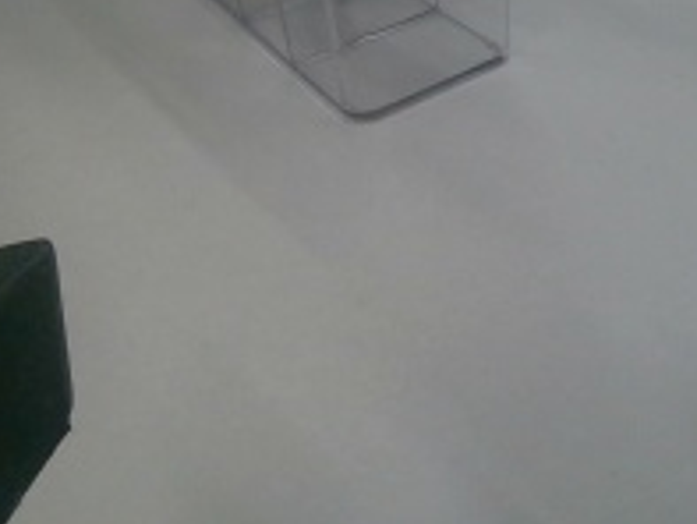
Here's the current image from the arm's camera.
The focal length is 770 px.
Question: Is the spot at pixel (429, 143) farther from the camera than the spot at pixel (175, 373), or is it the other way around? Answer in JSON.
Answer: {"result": "spot at pixel (429, 143)"}

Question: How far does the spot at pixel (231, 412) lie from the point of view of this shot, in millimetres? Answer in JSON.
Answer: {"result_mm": 160}

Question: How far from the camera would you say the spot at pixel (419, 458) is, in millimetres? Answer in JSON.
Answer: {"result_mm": 147}

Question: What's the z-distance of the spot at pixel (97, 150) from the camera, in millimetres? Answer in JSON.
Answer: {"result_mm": 236}

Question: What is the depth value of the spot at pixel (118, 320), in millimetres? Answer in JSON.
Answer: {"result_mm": 183}

